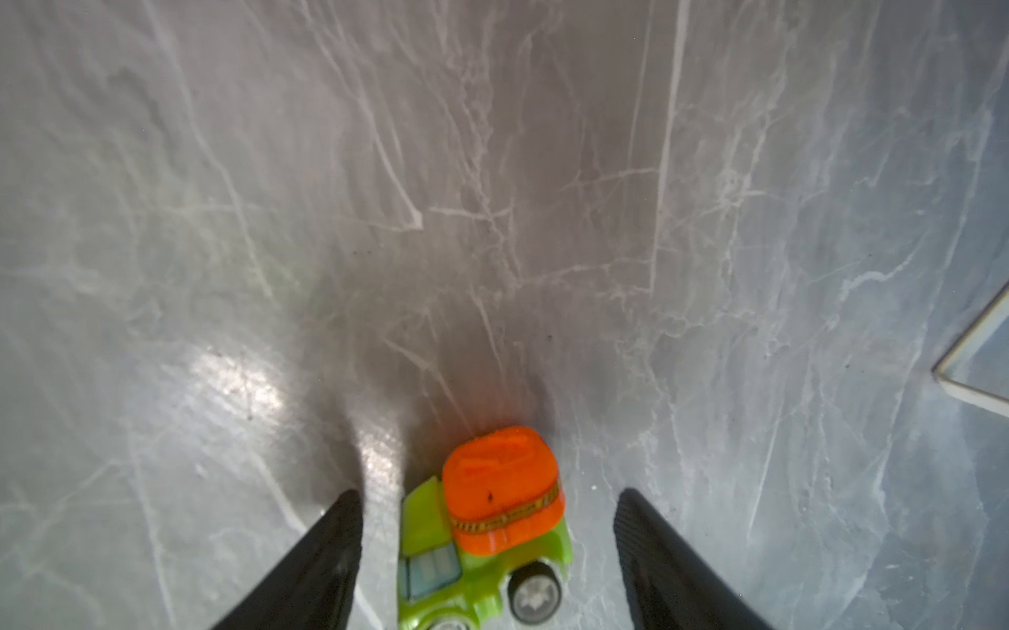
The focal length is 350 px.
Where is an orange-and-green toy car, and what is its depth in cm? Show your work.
Pixel: (485, 543)
Endpoints: (401, 530), (566, 526)
Size in the image = sqrt((566 - 401)^2 + (530 - 526)^2) = 165 px
Actual size ≈ 4.1 cm
Distance from the camera = focal length * actual size / size in the image = 350 * 4.1 / 165 = 8.7 cm
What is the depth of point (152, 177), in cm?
6.9
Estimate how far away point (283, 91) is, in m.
0.07
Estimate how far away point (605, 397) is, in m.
0.11
